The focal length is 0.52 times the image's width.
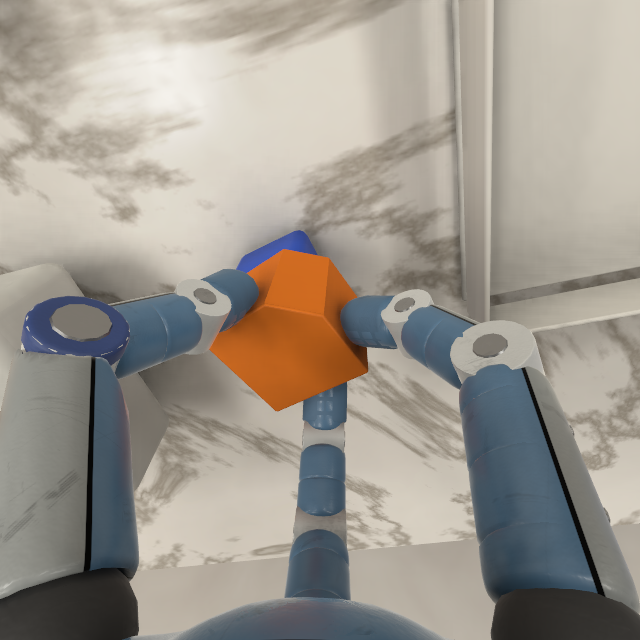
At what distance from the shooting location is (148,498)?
363 mm

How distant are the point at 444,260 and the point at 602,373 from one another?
0.160 metres

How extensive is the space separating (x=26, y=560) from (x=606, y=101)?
247 mm

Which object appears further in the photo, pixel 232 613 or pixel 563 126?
pixel 563 126

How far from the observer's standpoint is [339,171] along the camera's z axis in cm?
18.7

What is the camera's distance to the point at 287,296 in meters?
0.119

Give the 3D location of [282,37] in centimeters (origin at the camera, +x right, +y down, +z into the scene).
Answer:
(-1.7, -12.7, 15.7)

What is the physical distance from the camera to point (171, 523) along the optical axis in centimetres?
38.9

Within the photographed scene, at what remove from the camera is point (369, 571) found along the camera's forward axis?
1.107 metres

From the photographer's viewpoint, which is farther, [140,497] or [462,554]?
[462,554]

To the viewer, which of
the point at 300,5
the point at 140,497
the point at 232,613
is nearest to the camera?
the point at 232,613

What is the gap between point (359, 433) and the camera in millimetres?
301

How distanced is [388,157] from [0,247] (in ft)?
0.784

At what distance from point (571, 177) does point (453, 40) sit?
0.092 meters

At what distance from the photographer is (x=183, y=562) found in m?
0.441

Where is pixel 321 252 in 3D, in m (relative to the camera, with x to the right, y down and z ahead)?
(0.001, -0.041, 0.212)

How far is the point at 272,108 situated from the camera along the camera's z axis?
6.76 inches

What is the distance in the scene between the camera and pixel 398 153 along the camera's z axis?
0.181 m

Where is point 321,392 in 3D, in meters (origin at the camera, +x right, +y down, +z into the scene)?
(0.001, 0.028, 0.135)

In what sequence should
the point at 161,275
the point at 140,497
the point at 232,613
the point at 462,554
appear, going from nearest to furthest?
1. the point at 232,613
2. the point at 161,275
3. the point at 140,497
4. the point at 462,554

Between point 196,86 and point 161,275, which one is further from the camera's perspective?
point 161,275

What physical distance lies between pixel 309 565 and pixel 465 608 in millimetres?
1216

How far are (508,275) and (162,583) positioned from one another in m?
1.554
